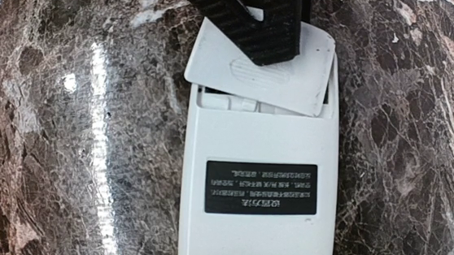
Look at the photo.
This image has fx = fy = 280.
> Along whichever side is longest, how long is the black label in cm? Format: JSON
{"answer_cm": 3.6}
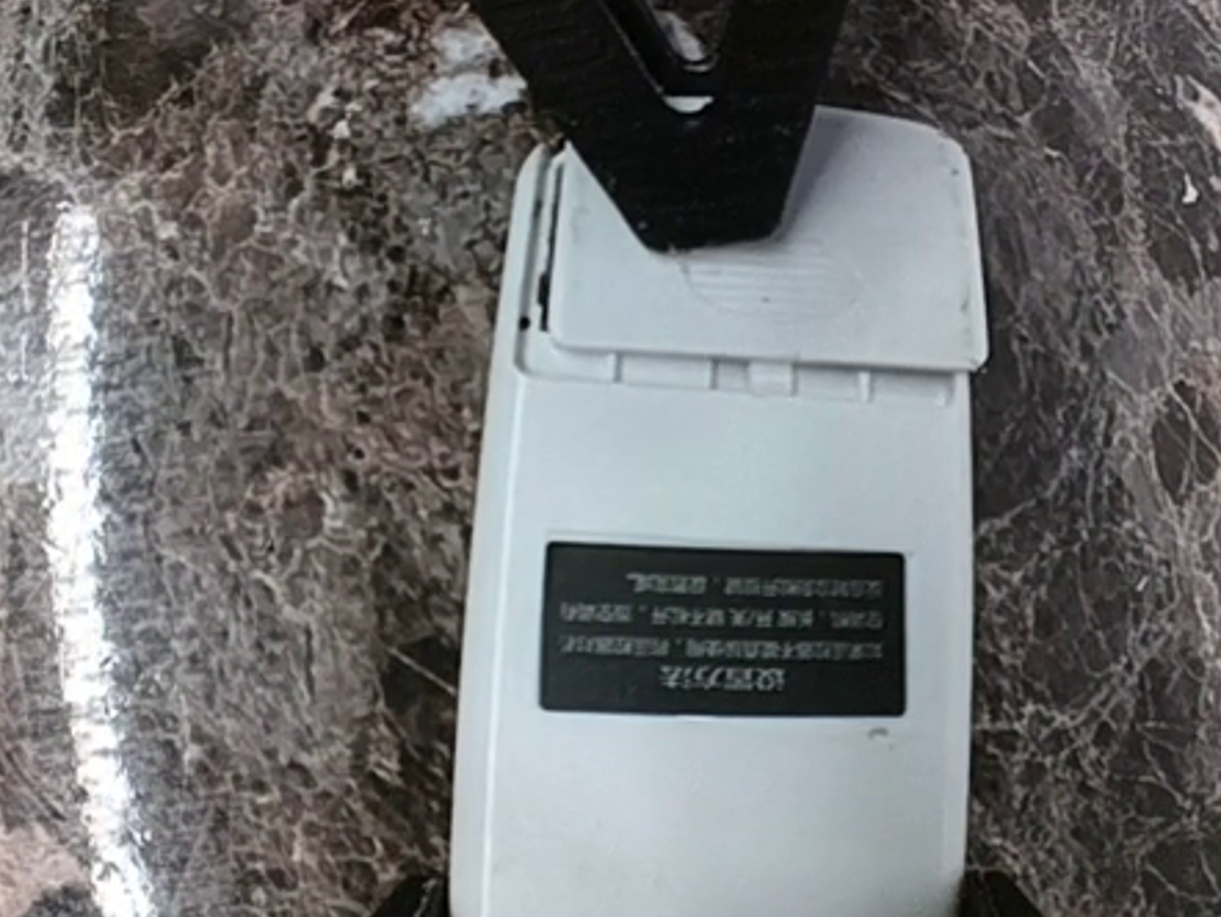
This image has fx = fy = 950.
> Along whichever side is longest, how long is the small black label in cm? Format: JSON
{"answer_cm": 3.6}
